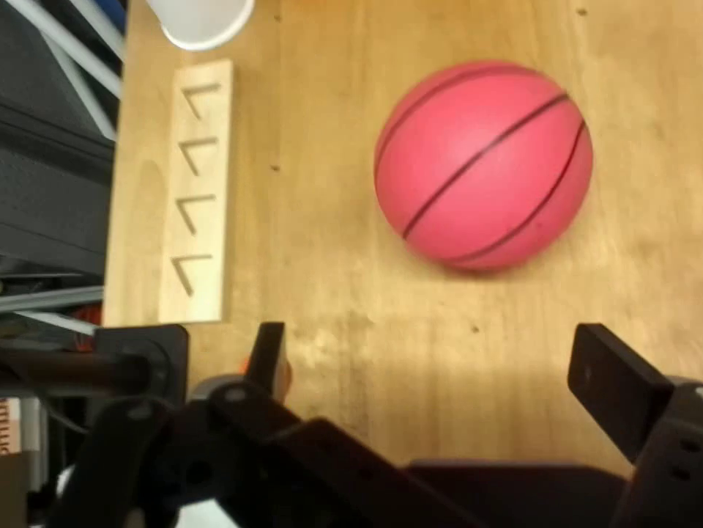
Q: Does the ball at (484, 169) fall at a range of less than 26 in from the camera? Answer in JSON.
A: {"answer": true}
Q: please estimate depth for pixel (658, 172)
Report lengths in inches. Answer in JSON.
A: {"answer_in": 13.8}
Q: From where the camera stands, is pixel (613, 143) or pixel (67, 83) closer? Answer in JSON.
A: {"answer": "pixel (613, 143)"}
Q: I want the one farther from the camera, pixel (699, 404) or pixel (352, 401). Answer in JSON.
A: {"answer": "pixel (352, 401)"}
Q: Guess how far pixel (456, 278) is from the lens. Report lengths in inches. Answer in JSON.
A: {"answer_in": 14.5}
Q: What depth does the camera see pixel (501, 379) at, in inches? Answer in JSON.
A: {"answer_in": 13.7}
